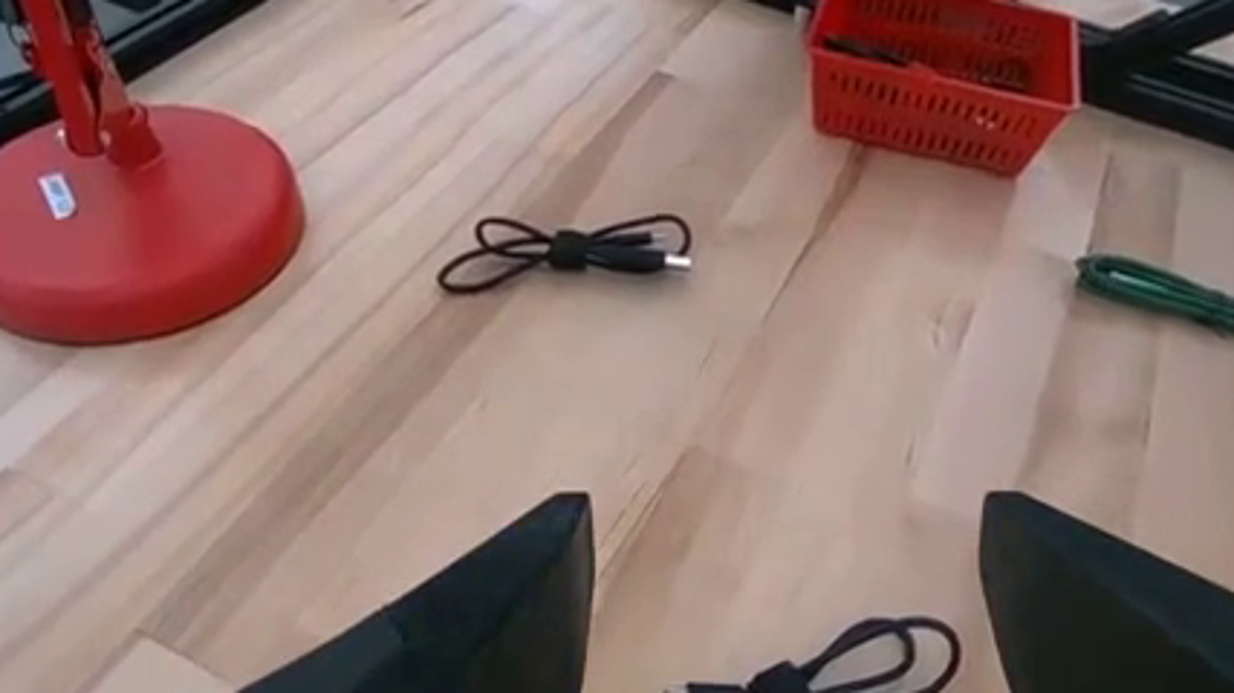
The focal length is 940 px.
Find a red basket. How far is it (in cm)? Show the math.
Position in the image: (923, 108)
Edge pixels: (810, 43), (1078, 102)
Span in the image = sqrt((1078 - 810)**2 + (102 - 43)**2) = 274 px
Real span ~ 15.5 cm
Depth = focal length * real span / span in the image = 940 * 15.5 / 274 = 53.2 cm
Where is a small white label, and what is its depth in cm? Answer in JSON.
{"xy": [56, 192], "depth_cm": 42.5}
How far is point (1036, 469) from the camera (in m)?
0.412
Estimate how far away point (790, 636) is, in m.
0.348
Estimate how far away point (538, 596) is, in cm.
8.2
